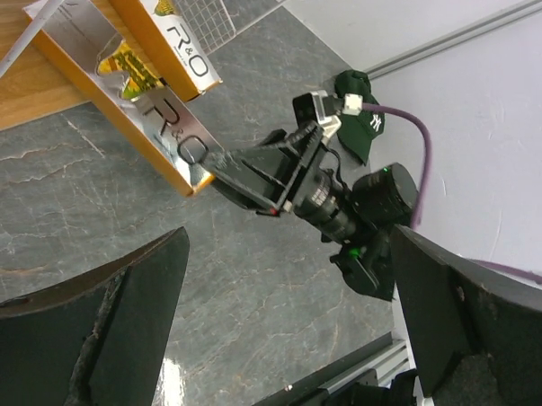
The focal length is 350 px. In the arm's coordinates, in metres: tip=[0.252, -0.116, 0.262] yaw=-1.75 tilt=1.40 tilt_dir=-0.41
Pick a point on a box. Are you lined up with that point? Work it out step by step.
Box: at (78, 39)
Where the gripper would land if it went straight down: (48, 289)
Gap right in the picture ≈ -0.055 m (measured parallel to the ground, though from here the point appears right of the landing spot)
Gap up in the picture ≈ 0.173 m
Picture right, in the arm's axes = (cos(yaw), sin(yaw)) = (cos(-1.75), sin(-1.75)) = (-0.178, -0.984)
Picture up, in the arm's axes = (-sin(yaw), cos(yaw)) = (0.984, -0.178)
Move = gap right · picture right + gap up · picture up = -0.055 · (-0.178, -0.984) + 0.173 · (0.984, -0.178) = (0.180, 0.023) m
Goal = tip + move = (0.252, -0.116) + (0.180, 0.023) = (0.432, -0.093) m
Distance to move = √(0.180² + 0.023²) = 0.181 m
Lined up (within 0.02 m)? 0.181 ≥ 0.02, so no
